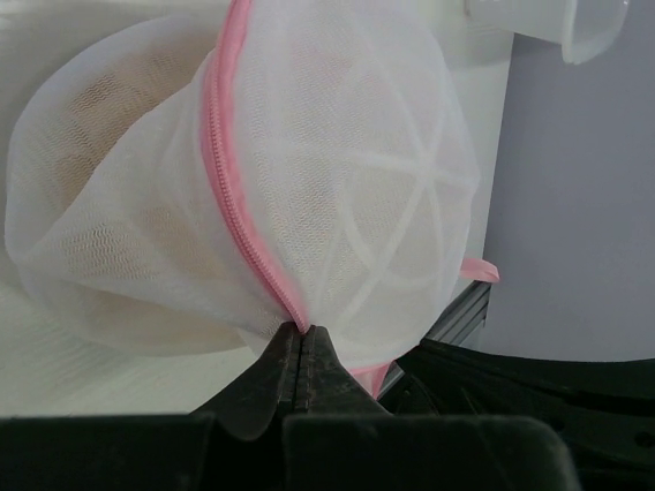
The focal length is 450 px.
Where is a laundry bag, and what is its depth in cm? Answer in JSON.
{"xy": [288, 178], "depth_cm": 13.5}
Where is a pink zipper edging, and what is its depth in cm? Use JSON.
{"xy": [217, 127], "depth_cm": 11.7}
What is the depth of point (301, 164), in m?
0.139
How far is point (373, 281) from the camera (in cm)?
16.4
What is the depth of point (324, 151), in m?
0.145
